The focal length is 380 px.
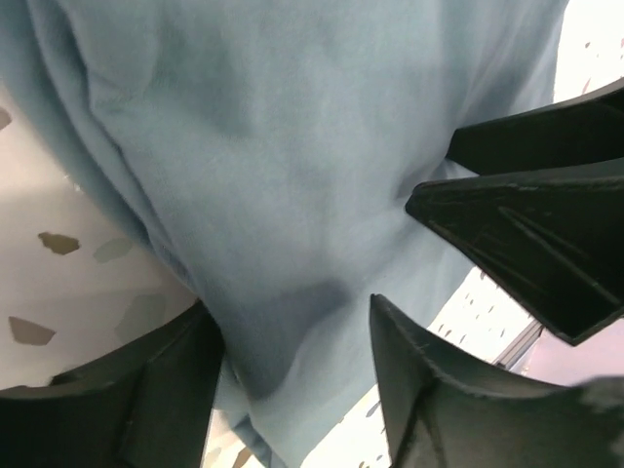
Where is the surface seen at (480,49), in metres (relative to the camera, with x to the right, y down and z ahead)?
(0.079, -0.091, 0.183)

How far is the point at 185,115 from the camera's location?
105 mm

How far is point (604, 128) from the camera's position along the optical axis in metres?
0.178

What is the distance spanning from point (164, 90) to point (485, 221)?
4.64 inches

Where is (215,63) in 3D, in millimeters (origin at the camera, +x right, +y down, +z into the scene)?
(-28, -47, 103)

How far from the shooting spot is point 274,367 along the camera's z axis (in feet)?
0.473

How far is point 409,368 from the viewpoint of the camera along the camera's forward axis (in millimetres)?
85

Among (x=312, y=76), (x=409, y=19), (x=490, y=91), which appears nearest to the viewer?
(x=312, y=76)

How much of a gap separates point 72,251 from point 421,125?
14.5 centimetres

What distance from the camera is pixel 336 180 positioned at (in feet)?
0.467

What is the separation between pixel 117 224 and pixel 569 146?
0.205 metres

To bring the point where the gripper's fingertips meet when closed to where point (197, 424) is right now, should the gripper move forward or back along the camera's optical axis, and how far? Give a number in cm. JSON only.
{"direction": "back", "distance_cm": 4.3}

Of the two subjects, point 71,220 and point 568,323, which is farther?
point 568,323

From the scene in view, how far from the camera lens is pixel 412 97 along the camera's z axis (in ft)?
0.527

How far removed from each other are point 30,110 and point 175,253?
1.99 inches

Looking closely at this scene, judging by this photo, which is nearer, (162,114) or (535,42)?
(162,114)

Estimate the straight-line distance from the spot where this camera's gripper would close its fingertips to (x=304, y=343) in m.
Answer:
0.021

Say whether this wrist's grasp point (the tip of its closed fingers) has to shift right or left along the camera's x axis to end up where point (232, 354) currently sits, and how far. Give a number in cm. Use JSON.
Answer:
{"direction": "left", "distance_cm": 2.2}

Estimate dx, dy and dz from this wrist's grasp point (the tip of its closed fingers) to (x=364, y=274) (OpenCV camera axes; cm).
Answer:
(2.9, -0.7, 2.5)

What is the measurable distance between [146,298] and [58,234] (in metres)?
0.036

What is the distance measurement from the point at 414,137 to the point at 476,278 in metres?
0.232

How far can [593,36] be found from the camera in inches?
13.26

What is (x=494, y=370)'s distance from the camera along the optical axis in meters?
0.076

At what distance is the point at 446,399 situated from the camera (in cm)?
6.2

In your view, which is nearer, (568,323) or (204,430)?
(204,430)

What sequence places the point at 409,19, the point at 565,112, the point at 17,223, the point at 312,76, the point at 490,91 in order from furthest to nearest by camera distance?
the point at 490,91, the point at 565,112, the point at 409,19, the point at 312,76, the point at 17,223

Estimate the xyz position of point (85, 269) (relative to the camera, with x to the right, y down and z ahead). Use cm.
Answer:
(-7.0, 1.0, 11.3)
